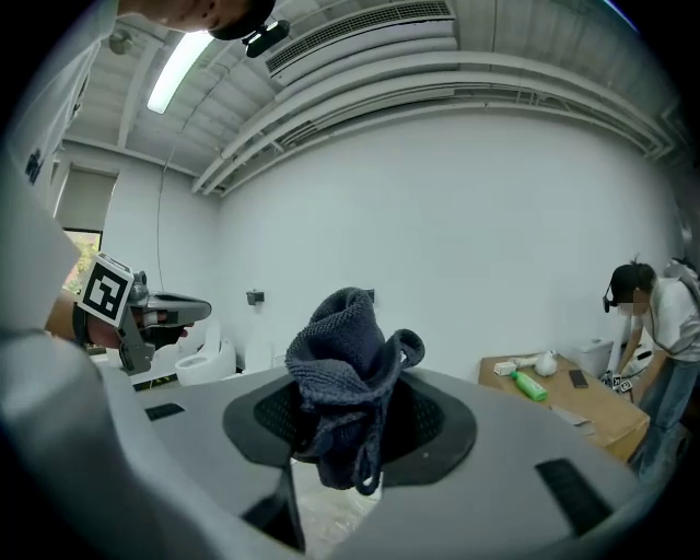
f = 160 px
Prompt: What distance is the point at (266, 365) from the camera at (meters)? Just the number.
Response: 1.076

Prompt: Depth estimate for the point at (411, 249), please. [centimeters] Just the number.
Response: 100.2

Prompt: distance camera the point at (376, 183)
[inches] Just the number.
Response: 42.9

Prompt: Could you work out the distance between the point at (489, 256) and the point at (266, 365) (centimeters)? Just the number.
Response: 167.3

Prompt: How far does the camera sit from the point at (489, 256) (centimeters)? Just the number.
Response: 81.3

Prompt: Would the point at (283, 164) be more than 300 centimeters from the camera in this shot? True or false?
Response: false

